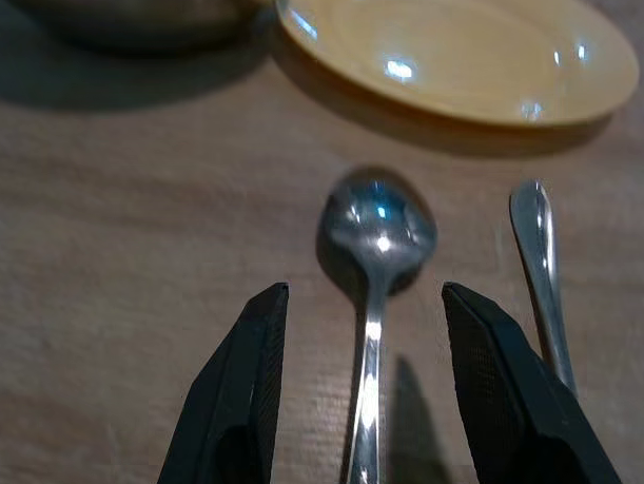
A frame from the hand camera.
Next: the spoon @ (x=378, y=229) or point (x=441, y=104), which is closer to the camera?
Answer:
The spoon @ (x=378, y=229).
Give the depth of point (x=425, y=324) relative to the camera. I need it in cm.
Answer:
That's 12.9 cm.
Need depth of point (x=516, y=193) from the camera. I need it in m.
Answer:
Around 0.164 m.
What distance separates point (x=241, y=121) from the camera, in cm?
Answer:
Close to 17.6 cm.
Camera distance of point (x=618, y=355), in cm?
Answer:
13.2 cm, roughly.
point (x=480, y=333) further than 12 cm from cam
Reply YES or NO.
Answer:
NO
